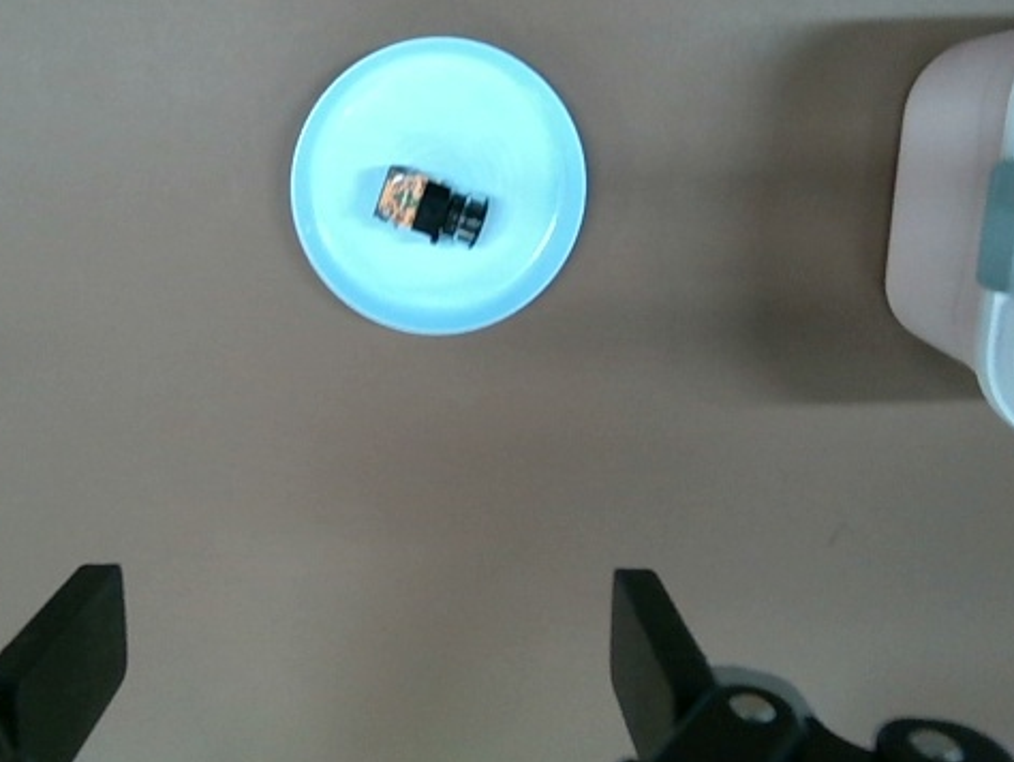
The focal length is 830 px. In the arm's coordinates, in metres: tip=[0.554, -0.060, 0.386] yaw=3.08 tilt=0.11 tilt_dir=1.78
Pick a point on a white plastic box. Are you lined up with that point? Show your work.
White plastic box: pixel (995, 204)
Where the gripper would land: (385, 277)
Offset right in the picture ≈ 0.302 m
Offset up in the picture ≈ 0.054 m
Picture right, in the arm's axes = (cos(yaw), sin(yaw)) = (cos(3.08), sin(3.08)) = (-0.998, 0.062)
Picture up, in the arm's axes = (-sin(yaw), cos(yaw)) = (-0.062, -0.998)
Move = offset right × picture right + offset up × picture up = 0.302 × (-0.998, 0.062) + 0.054 × (-0.062, -0.998) = (-0.305, -0.035) m
New position = tip + move = (0.554, -0.060) + (-0.305, -0.035) = (0.249, -0.095) m
Distance to move = √((-0.305)² + (-0.035)²) = 0.307 m
Lined up (within 0.02 m)? 0.307 ≥ 0.02, so no
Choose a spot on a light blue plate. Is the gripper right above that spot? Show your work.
Light blue plate: pixel (458, 110)
Where the gripper would land: (385, 277)
Offset right in the picture ≈ 0.049 m
Offset up in the picture ≈ 0.107 m
Picture right, in the arm's axes = (cos(yaw), sin(yaw)) = (cos(3.08), sin(3.08)) = (-0.998, 0.062)
Picture up, in the arm's axes = (-sin(yaw), cos(yaw)) = (-0.062, -0.998)
Move = offset right × picture right + offset up × picture up = 0.049 × (-0.998, 0.062) + 0.107 × (-0.062, -0.998) = (-0.056, -0.104) m
New position = tip + move = (0.554, -0.060) + (-0.056, -0.104) = (0.498, -0.164) m
Distance to move = √((-0.056)² + (-0.104)²) = 0.118 m
Lined up (within 0.02 m)? 0.118 ≥ 0.02, so no
